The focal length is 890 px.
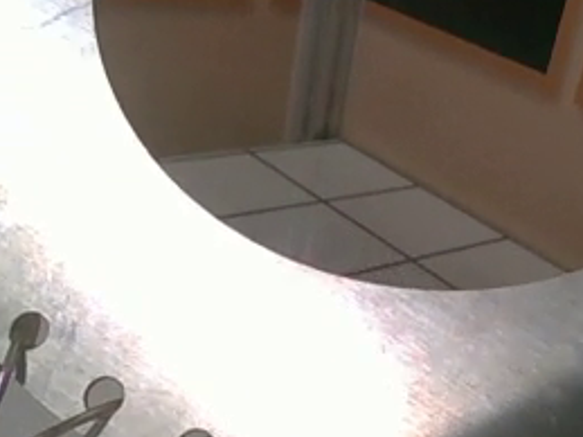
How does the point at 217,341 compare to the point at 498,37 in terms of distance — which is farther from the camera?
the point at 498,37

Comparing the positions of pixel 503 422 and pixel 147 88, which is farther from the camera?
pixel 147 88

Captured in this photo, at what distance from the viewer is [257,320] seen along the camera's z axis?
0.097 m

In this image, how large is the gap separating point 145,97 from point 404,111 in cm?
21.9

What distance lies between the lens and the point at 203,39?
775 mm

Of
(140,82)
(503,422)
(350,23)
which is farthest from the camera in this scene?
(350,23)

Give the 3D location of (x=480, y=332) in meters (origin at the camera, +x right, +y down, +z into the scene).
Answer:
(0.020, 0.012, 0.093)

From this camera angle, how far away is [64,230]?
0.103 metres

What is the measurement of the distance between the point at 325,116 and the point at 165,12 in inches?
7.35

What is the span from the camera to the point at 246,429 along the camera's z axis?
0.094 metres

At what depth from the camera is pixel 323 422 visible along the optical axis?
93 mm

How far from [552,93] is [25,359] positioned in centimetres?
60.8

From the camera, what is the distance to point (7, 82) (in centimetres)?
10.9

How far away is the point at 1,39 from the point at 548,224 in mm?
604

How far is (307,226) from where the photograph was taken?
627mm

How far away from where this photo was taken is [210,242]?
0.100m

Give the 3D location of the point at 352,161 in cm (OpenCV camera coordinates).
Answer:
(5.2, -4.8, 75.7)
